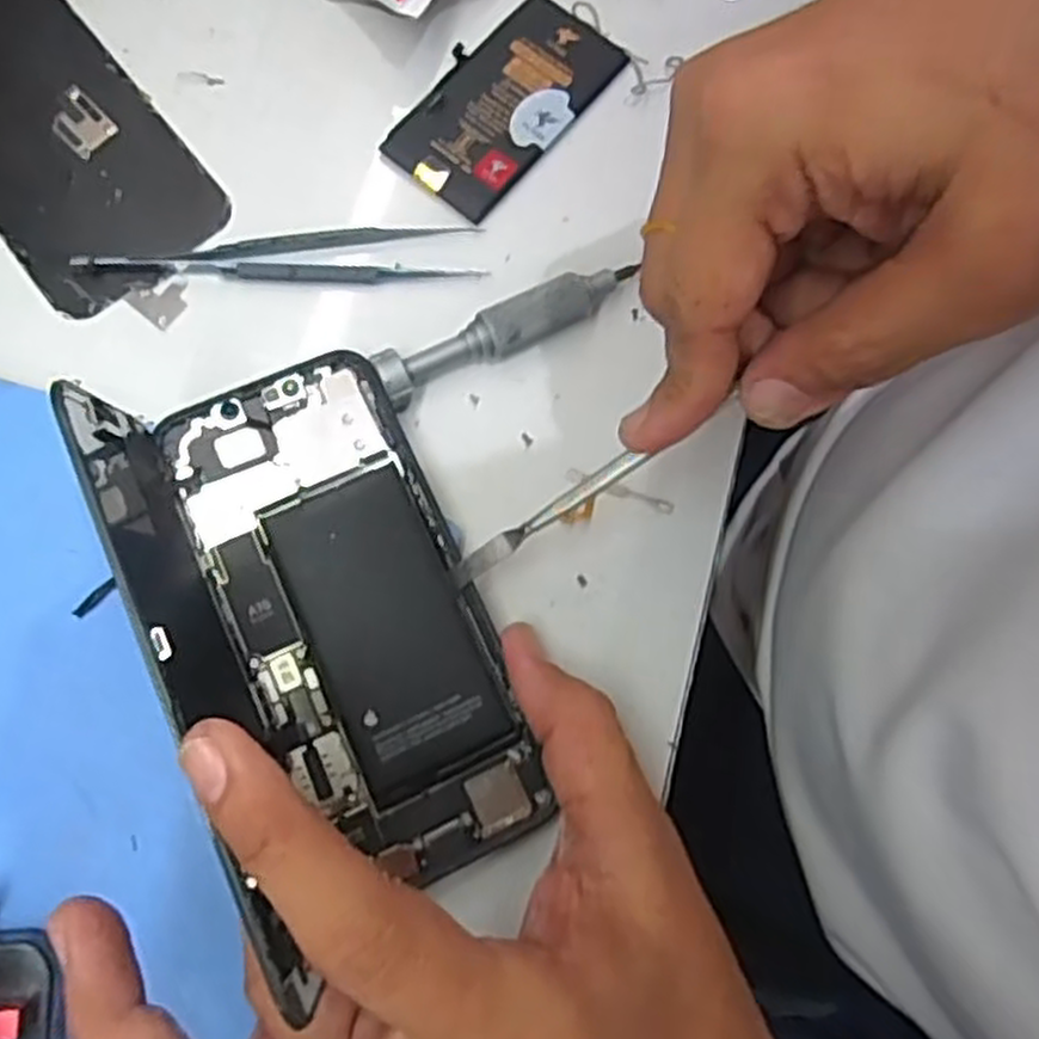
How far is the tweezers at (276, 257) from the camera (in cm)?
30.6
